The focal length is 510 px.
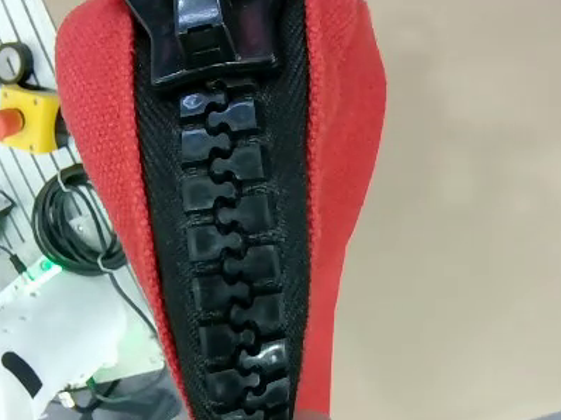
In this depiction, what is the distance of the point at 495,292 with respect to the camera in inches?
16.33

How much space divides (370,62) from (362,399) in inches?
17.19

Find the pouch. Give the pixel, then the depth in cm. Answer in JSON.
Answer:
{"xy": [347, 106], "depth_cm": 9.7}

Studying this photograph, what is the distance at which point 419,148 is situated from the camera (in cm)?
39.3

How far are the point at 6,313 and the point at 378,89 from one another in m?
0.585

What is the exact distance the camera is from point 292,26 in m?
0.078

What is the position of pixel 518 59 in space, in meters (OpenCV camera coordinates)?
(0.183, -0.117, 0.354)

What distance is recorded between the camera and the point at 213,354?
7.3 centimetres

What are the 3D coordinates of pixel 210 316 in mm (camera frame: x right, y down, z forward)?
(-10, 15, 72)

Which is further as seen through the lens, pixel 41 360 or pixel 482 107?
pixel 41 360

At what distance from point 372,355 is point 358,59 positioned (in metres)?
0.403

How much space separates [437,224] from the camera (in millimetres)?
408

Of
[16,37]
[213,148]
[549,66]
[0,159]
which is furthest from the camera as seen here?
[0,159]

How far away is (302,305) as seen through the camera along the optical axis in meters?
0.076

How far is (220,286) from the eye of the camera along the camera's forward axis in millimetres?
71

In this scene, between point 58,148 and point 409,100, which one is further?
point 58,148

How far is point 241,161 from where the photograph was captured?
0.070 metres
